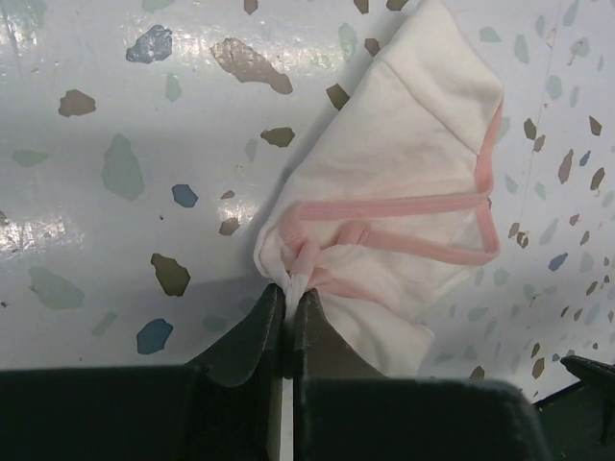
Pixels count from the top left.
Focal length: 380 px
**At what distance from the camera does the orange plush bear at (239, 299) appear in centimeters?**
The camera can't see the orange plush bear from here.

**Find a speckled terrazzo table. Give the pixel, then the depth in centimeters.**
(116, 115), 11.9 cm

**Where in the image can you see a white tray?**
I can't tell, because I don't see any white tray.

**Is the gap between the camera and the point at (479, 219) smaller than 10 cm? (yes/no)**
no

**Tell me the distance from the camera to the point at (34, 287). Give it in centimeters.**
approx. 12.2 cm

